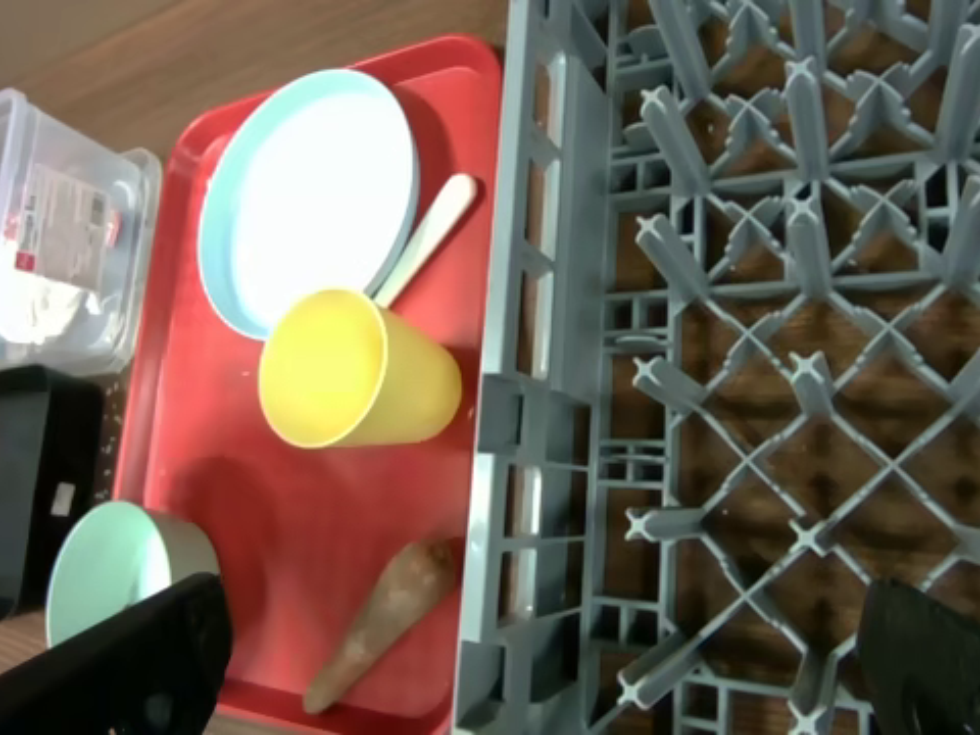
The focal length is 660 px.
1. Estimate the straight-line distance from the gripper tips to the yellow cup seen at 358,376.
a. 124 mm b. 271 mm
b
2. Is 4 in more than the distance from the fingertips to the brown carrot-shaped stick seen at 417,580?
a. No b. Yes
a
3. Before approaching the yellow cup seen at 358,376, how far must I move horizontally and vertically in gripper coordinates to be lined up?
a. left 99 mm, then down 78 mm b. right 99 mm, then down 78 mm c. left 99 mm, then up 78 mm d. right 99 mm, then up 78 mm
a
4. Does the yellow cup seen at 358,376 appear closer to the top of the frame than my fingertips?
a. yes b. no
a
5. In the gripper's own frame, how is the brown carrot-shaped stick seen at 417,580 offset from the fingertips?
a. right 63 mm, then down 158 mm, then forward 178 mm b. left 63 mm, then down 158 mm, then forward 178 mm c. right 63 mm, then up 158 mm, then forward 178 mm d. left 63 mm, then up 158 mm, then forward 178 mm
b
